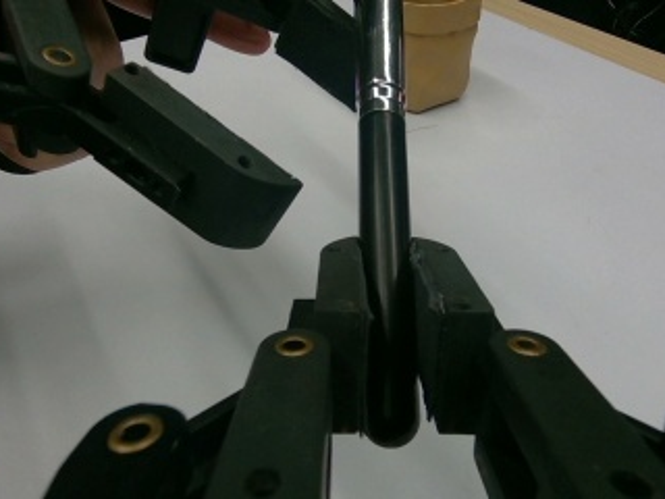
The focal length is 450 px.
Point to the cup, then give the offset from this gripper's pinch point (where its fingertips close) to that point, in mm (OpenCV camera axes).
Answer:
(441,46), offset (60, -141, 185)

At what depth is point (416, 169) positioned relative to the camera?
28.8 centimetres

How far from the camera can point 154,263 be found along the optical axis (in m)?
0.24

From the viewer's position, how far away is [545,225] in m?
0.25

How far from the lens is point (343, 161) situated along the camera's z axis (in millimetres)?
296

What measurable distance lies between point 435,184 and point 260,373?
0.760 feet

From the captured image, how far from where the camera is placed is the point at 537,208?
25.8 cm

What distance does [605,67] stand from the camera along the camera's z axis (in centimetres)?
37.2

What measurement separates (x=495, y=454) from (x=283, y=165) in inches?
9.80

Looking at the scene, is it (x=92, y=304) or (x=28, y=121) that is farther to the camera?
(x=92, y=304)

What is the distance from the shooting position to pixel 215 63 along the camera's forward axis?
1.308 feet

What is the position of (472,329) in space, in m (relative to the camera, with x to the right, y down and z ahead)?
(0.023, 0.013, 0.074)

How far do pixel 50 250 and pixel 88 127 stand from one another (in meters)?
0.18

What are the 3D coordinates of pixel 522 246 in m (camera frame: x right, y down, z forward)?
(0.102, -0.002, 0.239)

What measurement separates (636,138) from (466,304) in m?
0.31

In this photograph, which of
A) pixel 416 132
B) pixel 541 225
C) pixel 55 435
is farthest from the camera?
pixel 416 132

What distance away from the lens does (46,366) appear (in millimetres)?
203

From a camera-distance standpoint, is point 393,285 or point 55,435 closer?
point 393,285

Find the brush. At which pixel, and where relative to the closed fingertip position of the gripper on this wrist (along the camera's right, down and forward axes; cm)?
[385, 156], offset (0.1, -2.9, -0.2)
